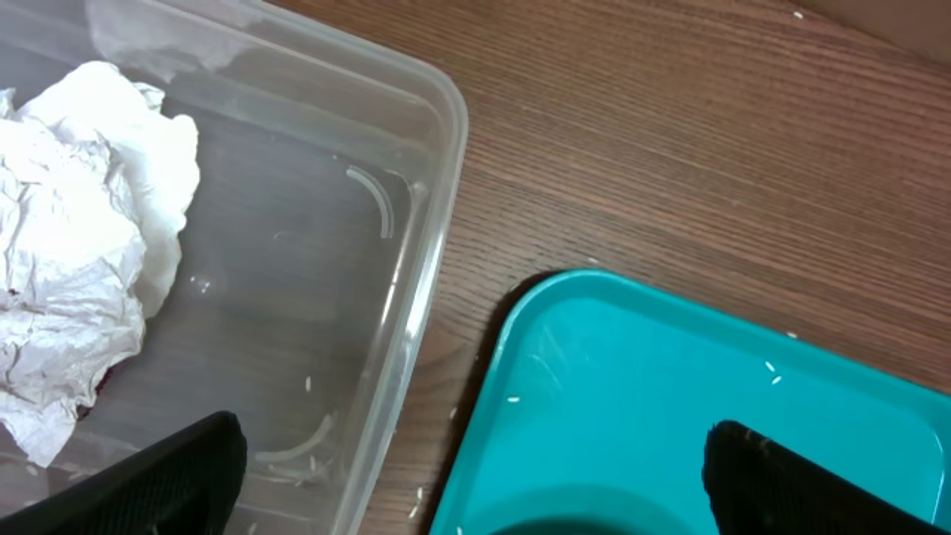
The separation between the fingertips and the crumpled white tissue seen at x=82, y=297 measures 17.0 centimeters.
